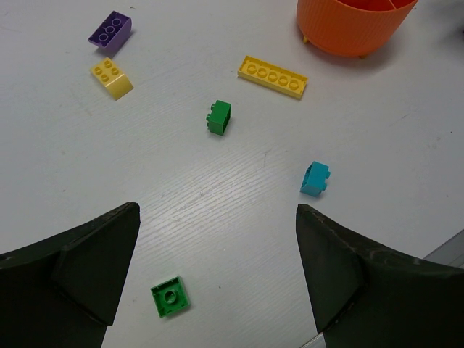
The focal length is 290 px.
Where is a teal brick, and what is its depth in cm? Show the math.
Location: (315, 178)
Opposite edges: (310, 195), (321, 163)
Size in pixels = sqrt((321 - 310)^2 + (195 - 163)^2) = 34 px
True size: about 4.0 cm
Distance = focal length * true size / size in pixels = 290 * 4.0 / 34 = 34.1 cm
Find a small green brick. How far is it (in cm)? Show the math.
Location: (219, 117)
Opposite edges: (212, 133), (223, 101)
Size in pixels = sqrt((223 - 212)^2 + (133 - 101)^2) = 34 px
True size: about 4.3 cm
Distance = focal length * true size / size in pixels = 290 * 4.3 / 34 = 36.7 cm
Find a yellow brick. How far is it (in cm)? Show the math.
Location: (112, 77)
Opposite edges: (98, 63), (125, 94)
Size in pixels = sqrt((125 - 98)^2 + (94 - 63)^2) = 41 px
True size: about 5.7 cm
Distance = focal length * true size / size in pixels = 290 * 5.7 / 41 = 40.3 cm
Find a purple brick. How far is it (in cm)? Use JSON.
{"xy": [111, 30], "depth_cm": 41.6}
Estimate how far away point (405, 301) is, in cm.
5.7
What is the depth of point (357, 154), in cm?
37.6
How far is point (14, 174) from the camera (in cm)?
36.0
